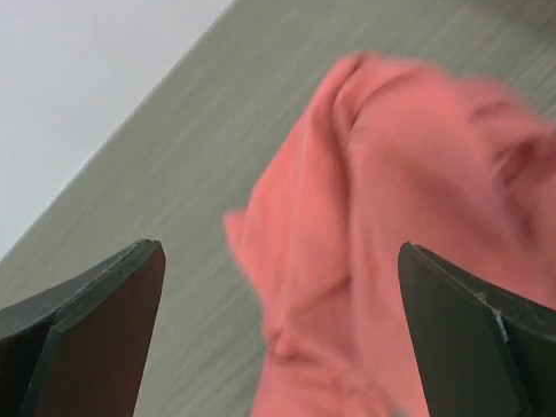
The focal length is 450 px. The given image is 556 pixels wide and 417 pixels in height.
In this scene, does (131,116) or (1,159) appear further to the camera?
(131,116)

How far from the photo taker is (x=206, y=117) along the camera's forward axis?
0.449 metres

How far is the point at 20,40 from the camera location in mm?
375

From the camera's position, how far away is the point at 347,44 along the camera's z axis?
39.3 cm

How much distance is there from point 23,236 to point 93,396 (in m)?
0.510

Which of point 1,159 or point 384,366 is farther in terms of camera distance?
point 1,159

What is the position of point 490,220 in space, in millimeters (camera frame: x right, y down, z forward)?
(131, 7, 274)

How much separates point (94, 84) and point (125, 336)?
39.2 cm

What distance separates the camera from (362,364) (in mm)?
303

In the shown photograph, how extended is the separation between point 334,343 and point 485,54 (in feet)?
0.809

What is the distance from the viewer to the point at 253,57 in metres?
0.437

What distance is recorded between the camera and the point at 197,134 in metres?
0.450

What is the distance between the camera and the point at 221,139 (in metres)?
0.436

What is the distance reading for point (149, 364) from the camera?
423 mm

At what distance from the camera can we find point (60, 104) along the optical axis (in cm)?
44.2

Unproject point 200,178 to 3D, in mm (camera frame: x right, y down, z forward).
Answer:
(-75, -30, 438)

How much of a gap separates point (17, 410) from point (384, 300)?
0.247m

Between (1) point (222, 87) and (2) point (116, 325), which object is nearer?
(2) point (116, 325)

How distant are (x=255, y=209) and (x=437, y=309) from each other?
0.262 m

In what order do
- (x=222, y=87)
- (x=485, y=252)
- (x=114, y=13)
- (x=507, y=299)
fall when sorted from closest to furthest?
(x=507, y=299) < (x=485, y=252) < (x=114, y=13) < (x=222, y=87)

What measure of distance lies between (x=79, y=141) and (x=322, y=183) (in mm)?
298

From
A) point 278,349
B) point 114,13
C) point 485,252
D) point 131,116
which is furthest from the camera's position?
point 131,116

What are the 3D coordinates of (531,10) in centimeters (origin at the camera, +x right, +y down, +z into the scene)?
(19.2, -14.9, 32.9)
